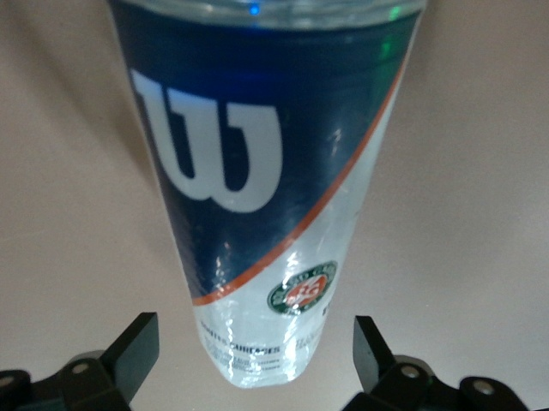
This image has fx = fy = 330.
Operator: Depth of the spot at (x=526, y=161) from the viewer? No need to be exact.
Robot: 18 cm.
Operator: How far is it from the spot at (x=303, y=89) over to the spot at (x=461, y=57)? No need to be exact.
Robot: 11 cm.
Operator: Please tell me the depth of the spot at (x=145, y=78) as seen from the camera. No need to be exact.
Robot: 7 cm.
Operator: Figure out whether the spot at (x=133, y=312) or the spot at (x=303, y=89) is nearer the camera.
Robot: The spot at (x=303, y=89).
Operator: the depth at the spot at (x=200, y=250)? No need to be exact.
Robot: 10 cm.
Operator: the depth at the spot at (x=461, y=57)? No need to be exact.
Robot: 14 cm.
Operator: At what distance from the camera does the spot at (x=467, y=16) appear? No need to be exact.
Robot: 13 cm.
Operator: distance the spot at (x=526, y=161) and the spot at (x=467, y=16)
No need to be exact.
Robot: 10 cm.
